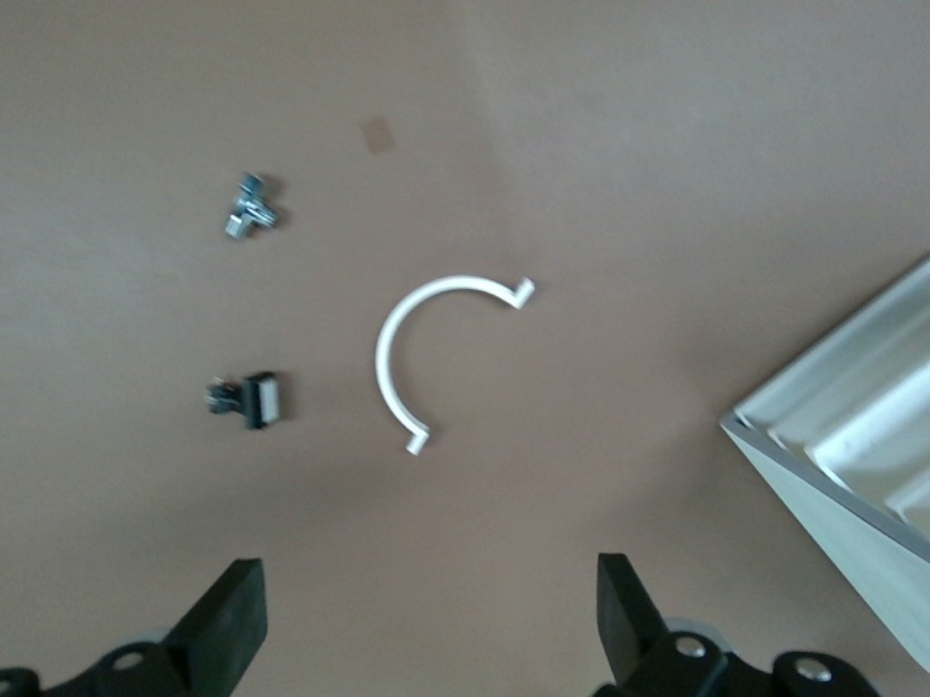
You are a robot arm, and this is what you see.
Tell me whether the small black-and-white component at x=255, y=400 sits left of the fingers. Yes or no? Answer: yes
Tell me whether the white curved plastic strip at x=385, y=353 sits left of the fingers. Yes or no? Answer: yes
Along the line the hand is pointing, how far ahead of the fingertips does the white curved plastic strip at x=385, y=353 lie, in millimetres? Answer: 373
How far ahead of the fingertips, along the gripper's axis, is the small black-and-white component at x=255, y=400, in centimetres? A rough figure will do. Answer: 36
